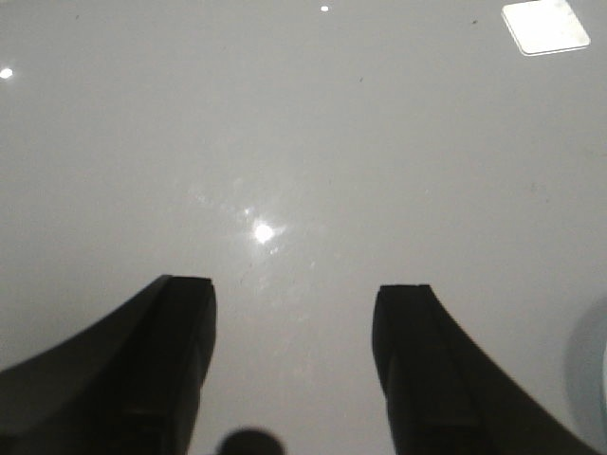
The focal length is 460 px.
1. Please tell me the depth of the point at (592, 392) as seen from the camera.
34.7 cm
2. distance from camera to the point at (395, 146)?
47.4 cm
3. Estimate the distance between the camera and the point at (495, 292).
39.1 cm
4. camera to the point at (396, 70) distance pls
52.7 cm
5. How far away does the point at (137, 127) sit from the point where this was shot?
50.7 cm
